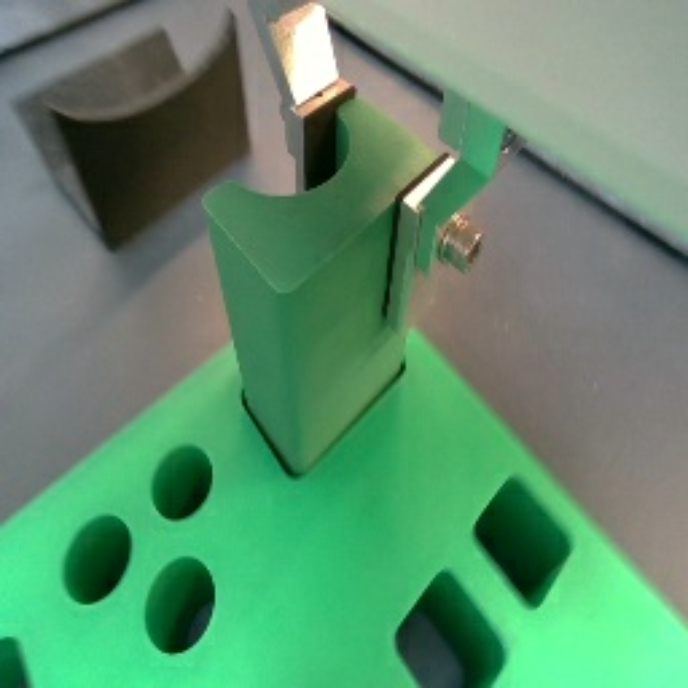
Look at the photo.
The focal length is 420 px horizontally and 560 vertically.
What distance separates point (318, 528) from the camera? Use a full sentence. The estimated depth of point (318, 528) from the camera is 14.4 centimeters.
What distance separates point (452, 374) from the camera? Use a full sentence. The estimated depth of point (452, 374) from the camera is 17.6 centimeters.
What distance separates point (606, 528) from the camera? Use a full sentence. The estimated depth of point (606, 528) from the camera is 19.6 centimeters.
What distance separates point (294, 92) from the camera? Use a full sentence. The estimated depth of point (294, 92) from the camera is 12.3 centimeters.
